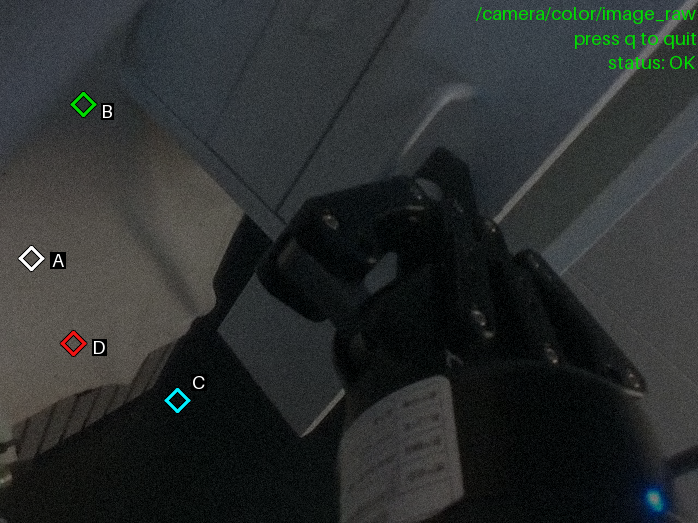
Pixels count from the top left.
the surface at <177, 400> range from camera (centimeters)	114.6
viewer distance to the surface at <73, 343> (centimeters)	80.2
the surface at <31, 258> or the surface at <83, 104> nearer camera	surface at <83, 104>
